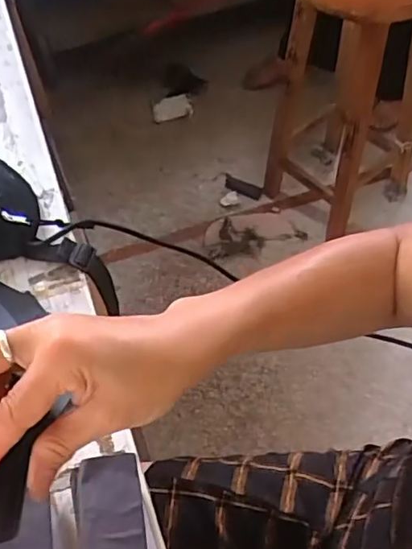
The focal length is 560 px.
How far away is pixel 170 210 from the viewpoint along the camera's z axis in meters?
1.636

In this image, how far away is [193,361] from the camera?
0.308 m

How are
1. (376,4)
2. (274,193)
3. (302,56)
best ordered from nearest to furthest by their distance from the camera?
(376,4), (302,56), (274,193)

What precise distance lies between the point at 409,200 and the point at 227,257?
54.7 centimetres

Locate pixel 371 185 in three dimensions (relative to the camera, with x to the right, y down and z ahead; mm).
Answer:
(447, -234, 1554)

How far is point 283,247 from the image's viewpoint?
1535 mm

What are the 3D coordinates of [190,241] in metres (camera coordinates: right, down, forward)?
(-0.045, -0.087, 1.604)

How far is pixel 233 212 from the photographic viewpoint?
1596mm

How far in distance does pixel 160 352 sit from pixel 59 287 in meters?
0.291

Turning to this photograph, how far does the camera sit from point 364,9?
3.419 ft

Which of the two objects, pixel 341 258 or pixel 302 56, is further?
pixel 302 56

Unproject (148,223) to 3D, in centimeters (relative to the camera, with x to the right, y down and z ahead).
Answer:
(-16.4, -14.0, 162.1)

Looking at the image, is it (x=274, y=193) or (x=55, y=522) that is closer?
(x=55, y=522)

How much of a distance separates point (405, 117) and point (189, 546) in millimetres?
1277

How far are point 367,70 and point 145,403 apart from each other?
1.075 m

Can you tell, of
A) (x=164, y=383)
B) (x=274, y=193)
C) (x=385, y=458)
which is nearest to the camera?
(x=164, y=383)

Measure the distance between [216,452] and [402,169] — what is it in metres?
0.914

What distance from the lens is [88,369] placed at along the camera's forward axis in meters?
0.274

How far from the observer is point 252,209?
1.616 m

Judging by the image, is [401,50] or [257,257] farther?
[257,257]

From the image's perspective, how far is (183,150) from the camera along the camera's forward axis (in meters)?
1.790

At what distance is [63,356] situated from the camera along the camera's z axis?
27.0 centimetres

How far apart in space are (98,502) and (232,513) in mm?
181
